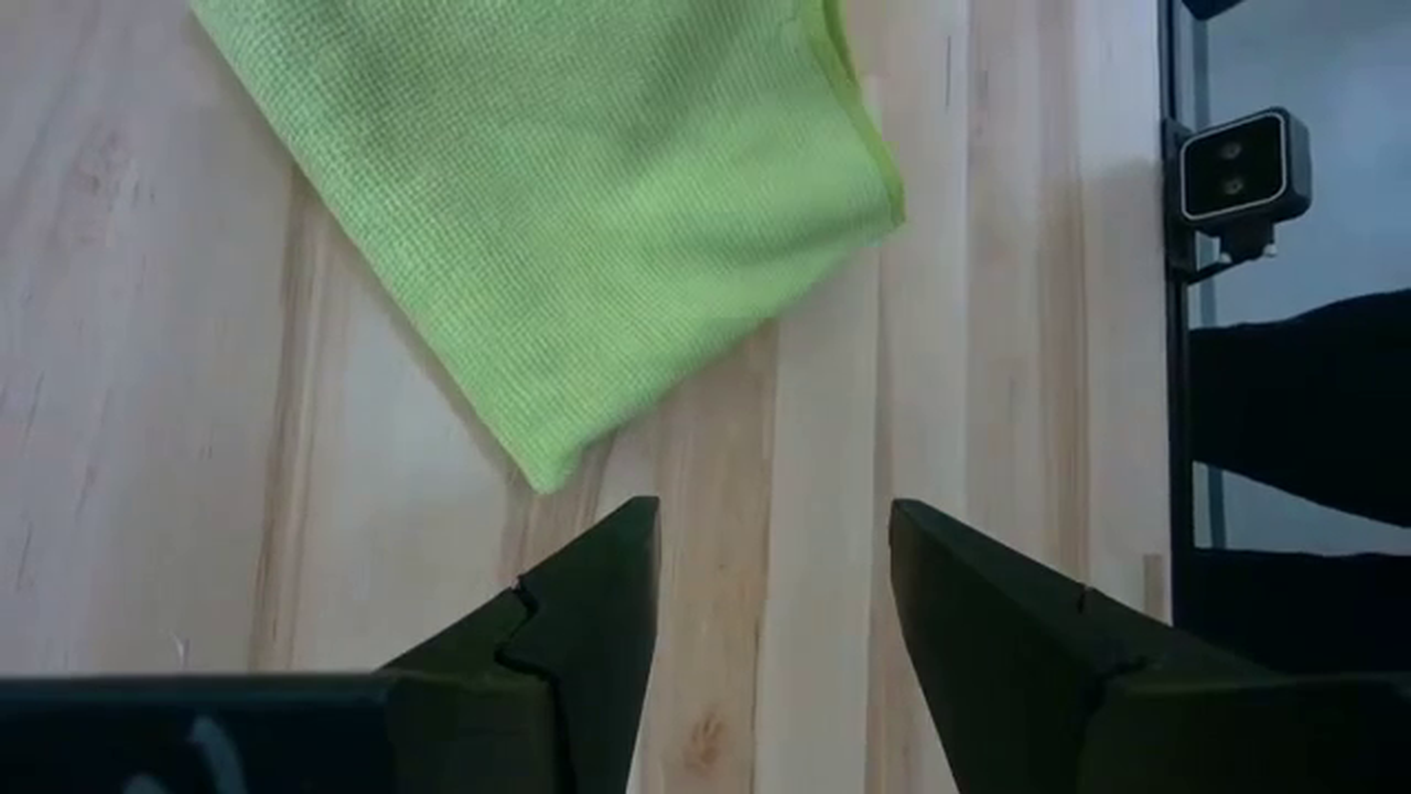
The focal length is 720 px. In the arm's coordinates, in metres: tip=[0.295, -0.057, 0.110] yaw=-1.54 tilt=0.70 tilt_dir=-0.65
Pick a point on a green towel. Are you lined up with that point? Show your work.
Green towel: at (600, 168)
Going straight down, the gripper lands at: (571, 528)
Offset right in the picture ≈ 0.000 m
Offset up in the picture ≈ 0.103 m
Picture right, in the arm's axes = (cos(yaw), sin(yaw)) = (cos(-1.54), sin(-1.54)) = (0.031, -1.000)
Picture up, in the arm's axes = (-sin(yaw), cos(yaw)) = (1.000, 0.031)
Move = offset right × picture right + offset up × picture up = 0.000 × (0.031, -1.000) + 0.103 × (1.000, 0.031) = (0.103, 0.003) m
Target = tip + move = (0.295, -0.057) + (0.103, 0.003) = (0.398, -0.054) m
Distance to move = √(0.103² + 0.003²) = 0.103 m
Lined up (within 0.02 m)? 0.103 ≥ 0.02, so no
